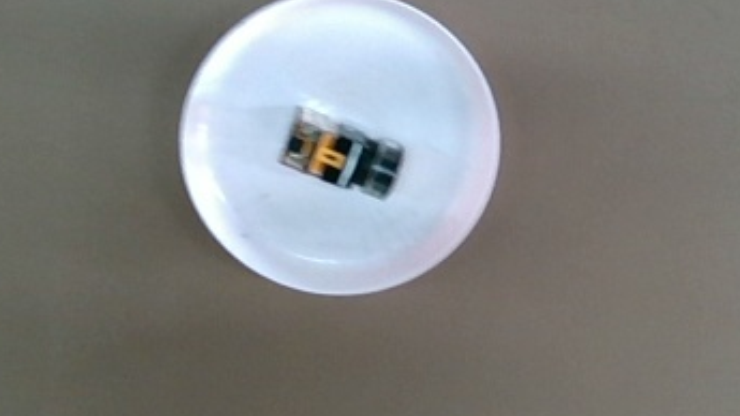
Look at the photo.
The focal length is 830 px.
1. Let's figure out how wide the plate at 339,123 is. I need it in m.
0.187 metres or so.
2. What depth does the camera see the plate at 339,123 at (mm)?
498 millimetres from the camera.
